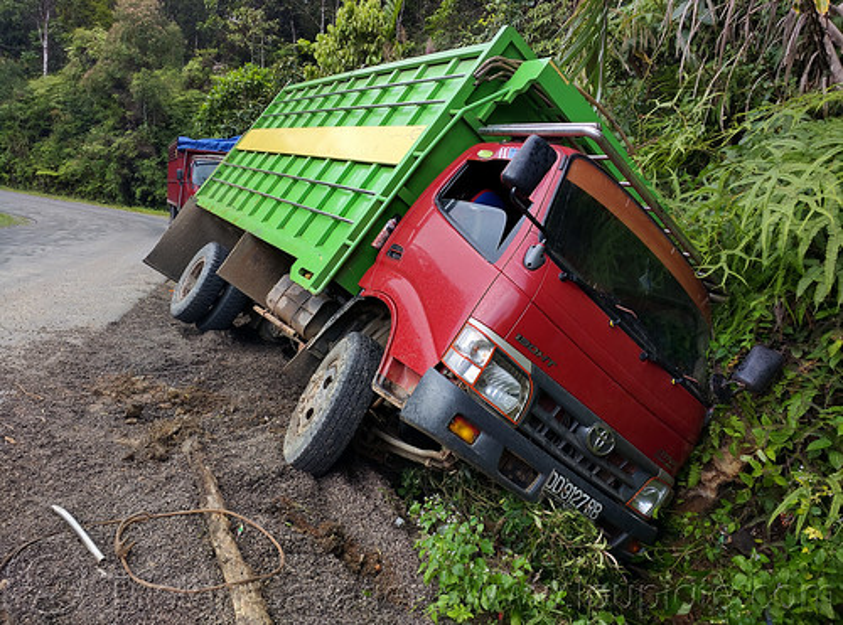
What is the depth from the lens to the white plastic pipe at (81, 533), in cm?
271.1
